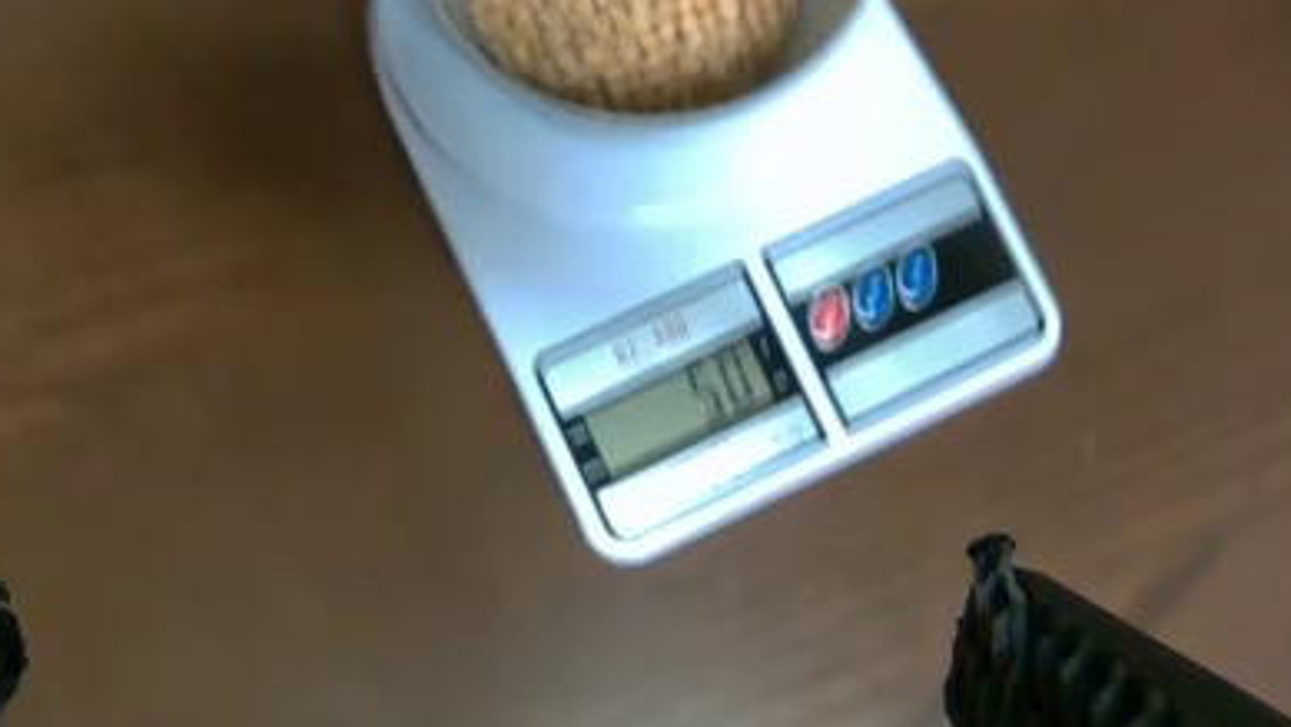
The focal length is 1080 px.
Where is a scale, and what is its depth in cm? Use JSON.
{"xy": [755, 273], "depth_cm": 31.0}
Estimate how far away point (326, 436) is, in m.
0.323
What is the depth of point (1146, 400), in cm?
32.0
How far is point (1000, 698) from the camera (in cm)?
9.2
